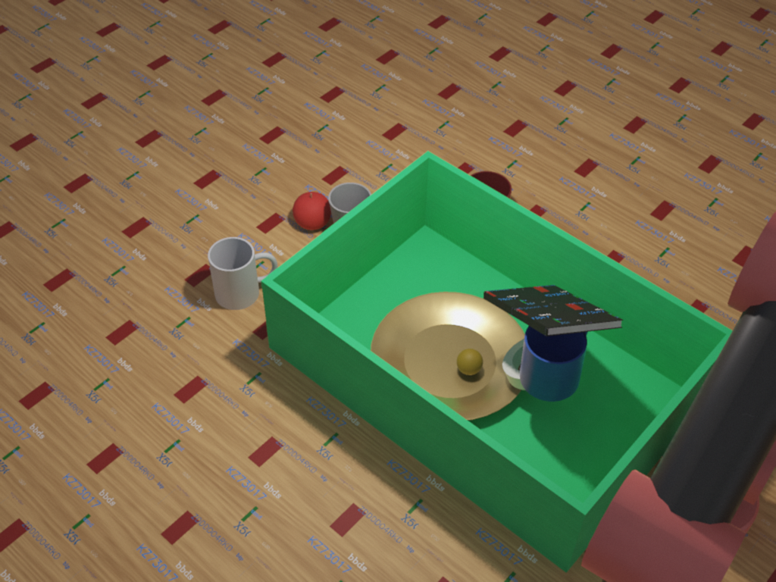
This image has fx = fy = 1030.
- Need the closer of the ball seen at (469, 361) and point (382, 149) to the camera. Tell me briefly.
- The nearer one is the ball seen at (469, 361).
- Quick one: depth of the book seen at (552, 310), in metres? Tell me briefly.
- Somewhere near 1.52m.
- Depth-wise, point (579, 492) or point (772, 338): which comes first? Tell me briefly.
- Point (772, 338) is in front.
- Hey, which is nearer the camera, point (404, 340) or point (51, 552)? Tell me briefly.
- Point (51, 552), by the look of it.
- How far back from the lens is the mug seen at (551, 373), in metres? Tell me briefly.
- The camera is 1.49m from the mug seen at (551, 373).
